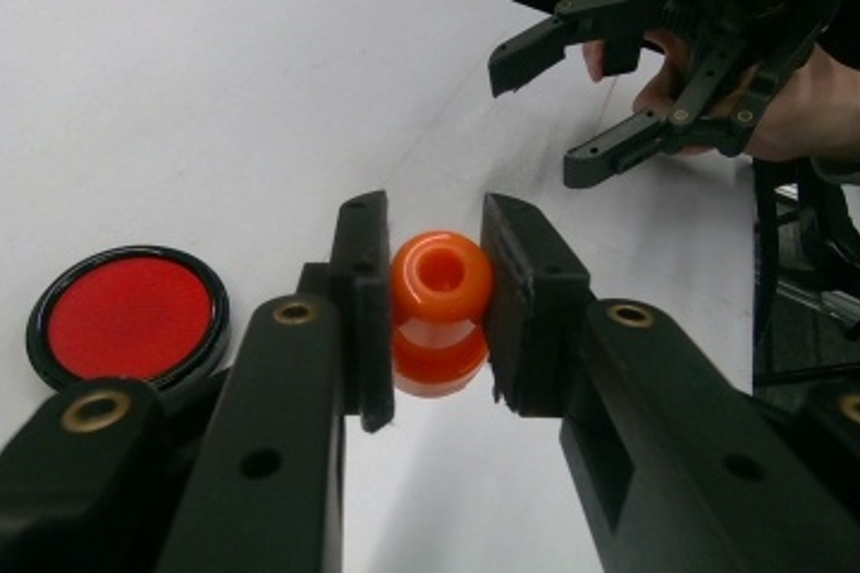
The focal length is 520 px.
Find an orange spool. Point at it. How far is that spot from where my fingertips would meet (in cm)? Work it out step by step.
Where the fingertips would meet: at (421, 264), depth ~ 10.8 cm
Orange spool: at (443, 280), depth ~ 10.5 cm
Ahead = object depth - fingertip depth = 10.5 - 10.8 = -0.3 cm
Right of the fingertips ~ 0.4 cm
Down from the fingertips ~ 0.3 cm
Distance = sqrt(ahead**2 + right**2 + down**2) = sqrt((-0.3)**2 + 0.4**2 + 0.3**2) = 0.6 cm
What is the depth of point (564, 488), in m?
0.19
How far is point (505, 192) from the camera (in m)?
0.29
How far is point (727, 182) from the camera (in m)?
0.33
